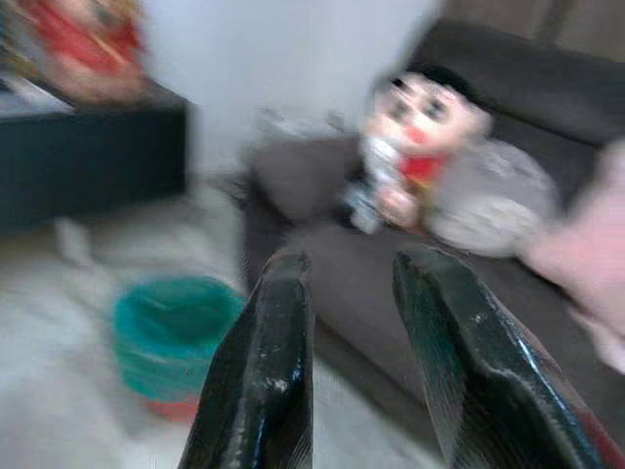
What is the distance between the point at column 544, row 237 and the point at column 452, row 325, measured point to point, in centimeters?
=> 102.6 centimeters
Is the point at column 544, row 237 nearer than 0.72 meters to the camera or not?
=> no
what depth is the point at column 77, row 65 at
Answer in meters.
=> 1.041 meters
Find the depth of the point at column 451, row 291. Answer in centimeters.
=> 7.1 centimeters
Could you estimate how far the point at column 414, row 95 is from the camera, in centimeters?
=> 94.8 centimeters
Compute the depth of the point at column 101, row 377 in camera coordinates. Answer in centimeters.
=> 94.6 centimeters
